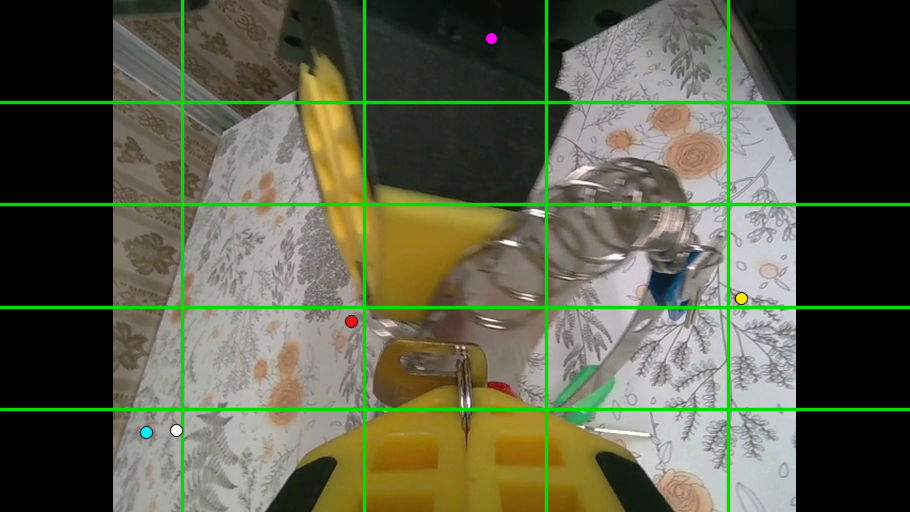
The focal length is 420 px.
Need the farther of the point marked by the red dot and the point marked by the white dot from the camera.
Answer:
point marked by the white dot
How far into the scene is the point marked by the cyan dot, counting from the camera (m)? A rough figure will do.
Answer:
0.47
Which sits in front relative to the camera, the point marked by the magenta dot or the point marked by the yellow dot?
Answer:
point marked by the magenta dot
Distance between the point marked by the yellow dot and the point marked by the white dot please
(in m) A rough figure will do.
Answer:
0.54
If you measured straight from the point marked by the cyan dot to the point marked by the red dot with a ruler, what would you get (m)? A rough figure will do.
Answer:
0.30
